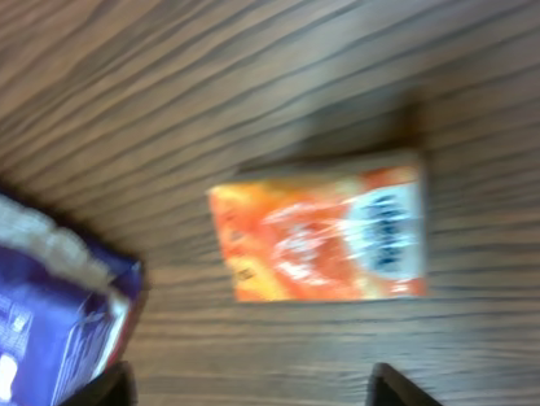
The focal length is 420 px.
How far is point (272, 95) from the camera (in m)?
0.166
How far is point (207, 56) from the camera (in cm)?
16.8
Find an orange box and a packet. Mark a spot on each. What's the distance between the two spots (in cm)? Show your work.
Orange box: at (320, 227), depth ≈ 15.0 cm
Packet: at (0, 304), depth ≈ 18.2 cm
Difference across the image ≈ 13.8 cm
Depth difference = 18.2 - 15.0 = 3.2 cm
Total distance = √(difference across the image² + depth difference²) = √(13.8² + 3.2²) = 14.2 cm
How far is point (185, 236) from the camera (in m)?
0.205
